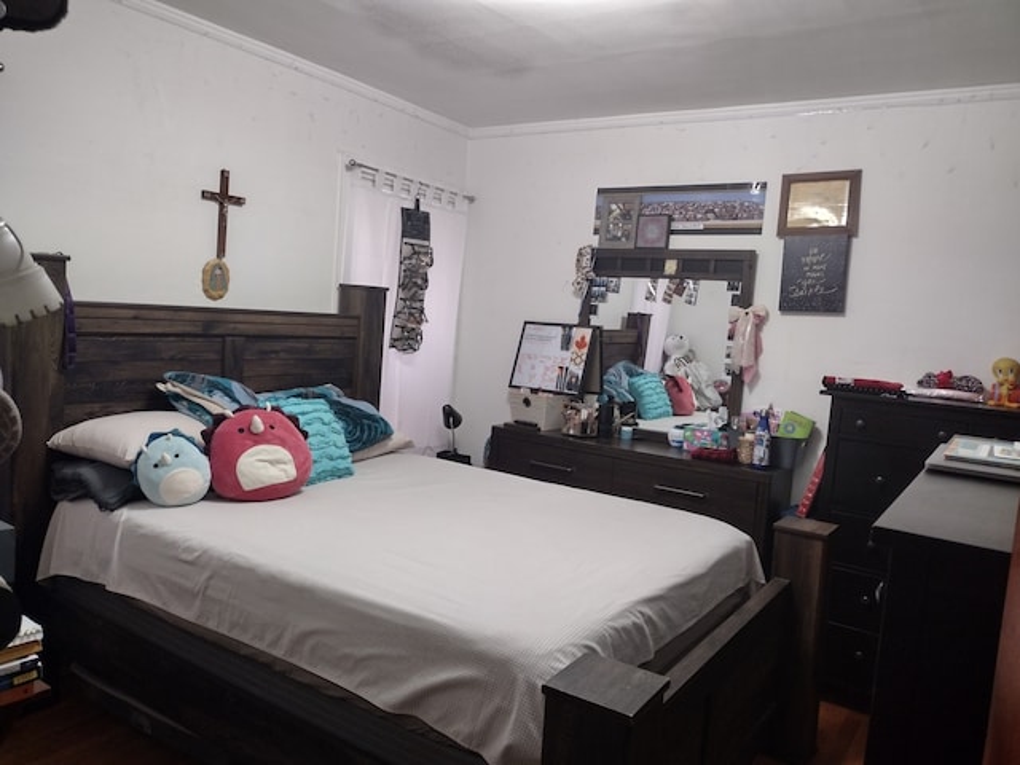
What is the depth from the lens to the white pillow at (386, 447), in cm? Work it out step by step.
Opposite edges: (352, 457), (411, 438)
Physical span across the view ≈ 25.5 cm
Apparent span = √((411 - 352)² + (457 - 438)²) = 62 px
Focal length ≈ 780 px
Distance from the camera = focal length · physical span / apparent span = 780 · 25.5 / 62 = 320.8 cm
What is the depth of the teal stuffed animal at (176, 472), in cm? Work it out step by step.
Opposite edges: (132, 468), (210, 468)
Physical span across the view ≈ 23.4 cm
Apparent span = 210 - 132 = 78 px
Distance from the camera = focal length · physical span / apparent span = 780 · 23.4 / 78 = 234.0 cm
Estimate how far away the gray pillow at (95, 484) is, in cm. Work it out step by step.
Opposite edges: (49, 475), (141, 494)
Physical span across the view ≈ 28.6 cm
Apparent span = √((141 - 49)² + (494 - 475)²) = 94 px
Distance from the camera = focal length · physical span / apparent span = 780 · 28.6 / 94 = 237.3 cm
